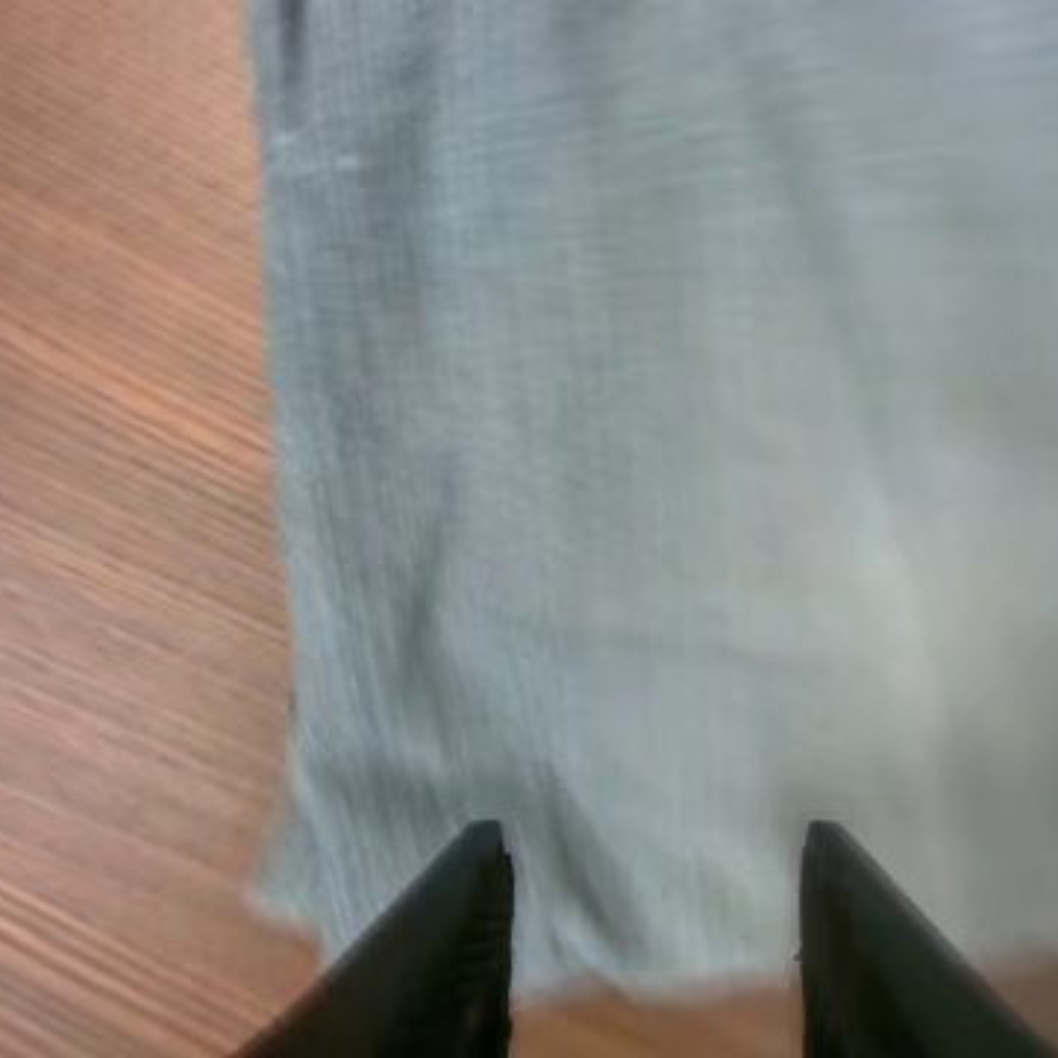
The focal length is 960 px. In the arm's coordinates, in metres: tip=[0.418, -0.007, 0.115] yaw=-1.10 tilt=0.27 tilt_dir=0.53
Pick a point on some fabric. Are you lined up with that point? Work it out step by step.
Fabric: pixel (891, 354)
Going straight down, the gripper lands at: (668, 579)
Error right in the picture ≈ 0.048 m
Error up in the picture ≈ 0.051 m
Picture right, in the arm's axes = (cos(yaw), sin(yaw)) = (cos(-1.10), sin(-1.10)) = (0.454, -0.891)
Picture up, in the arm's axes = (-sin(yaw), cos(yaw)) = (0.891, 0.454)
Move = error right × picture right + error up × picture up = 0.048 × (0.454, -0.891) + 0.051 × (0.891, 0.454) = (0.067, -0.020) m
New position = tip + move = (0.418, -0.007) + (0.067, -0.020) = (0.485, -0.027) m
Distance to move = √(0.067² + (-0.020)²) = 0.070 m
Lined up (within 0.02 m)? 0.070 ≥ 0.02, so no
